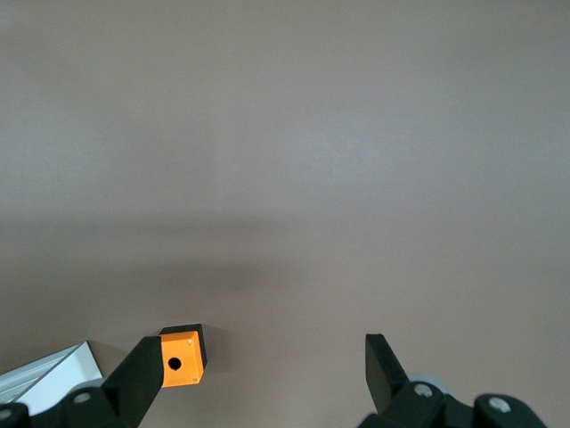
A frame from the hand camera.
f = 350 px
the point at x=463, y=15 depth estimate ... 0.56 m
closest between the point at x=379, y=282 and the point at x=148, y=354 ... the point at x=148, y=354
camera range to the point at x=545, y=228 ... 0.60 m
the point at x=389, y=259 camera depth ... 0.61 m
